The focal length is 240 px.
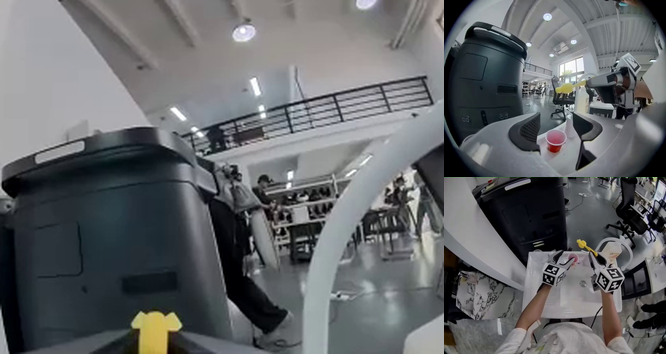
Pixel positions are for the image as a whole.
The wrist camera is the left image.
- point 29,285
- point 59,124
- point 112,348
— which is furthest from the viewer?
point 59,124

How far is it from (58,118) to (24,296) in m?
1.778

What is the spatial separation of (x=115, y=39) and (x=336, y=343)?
6.081 m

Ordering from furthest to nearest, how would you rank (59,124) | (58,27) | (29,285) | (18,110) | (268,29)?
1. (268,29)
2. (58,27)
3. (59,124)
4. (18,110)
5. (29,285)

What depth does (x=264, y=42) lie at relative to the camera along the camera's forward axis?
539.3 cm

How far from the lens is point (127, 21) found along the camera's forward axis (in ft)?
14.576

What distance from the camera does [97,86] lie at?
7.963ft

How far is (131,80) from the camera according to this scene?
5442 millimetres

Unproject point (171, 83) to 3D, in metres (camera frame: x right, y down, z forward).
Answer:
(-1.171, -2.338, 5.739)

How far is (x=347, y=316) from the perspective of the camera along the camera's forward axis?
1712 mm

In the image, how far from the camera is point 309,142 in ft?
18.013

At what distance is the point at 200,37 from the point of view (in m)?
5.332

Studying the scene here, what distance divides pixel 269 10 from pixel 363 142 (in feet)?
11.527

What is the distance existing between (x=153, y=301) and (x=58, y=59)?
243.3cm

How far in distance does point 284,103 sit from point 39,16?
5.374 meters

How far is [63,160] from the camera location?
430 millimetres

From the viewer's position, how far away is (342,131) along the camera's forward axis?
5455mm

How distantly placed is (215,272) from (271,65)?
594.9 centimetres

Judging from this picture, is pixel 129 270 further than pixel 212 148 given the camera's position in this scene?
No

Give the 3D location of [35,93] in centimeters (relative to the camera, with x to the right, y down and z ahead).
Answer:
(-143.0, -73.7, 152.0)

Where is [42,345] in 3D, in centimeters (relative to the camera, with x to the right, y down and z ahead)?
(-41.1, 40.4, 37.9)

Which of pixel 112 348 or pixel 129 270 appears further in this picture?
pixel 129 270

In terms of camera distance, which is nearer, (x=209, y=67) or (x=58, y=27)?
(x=58, y=27)
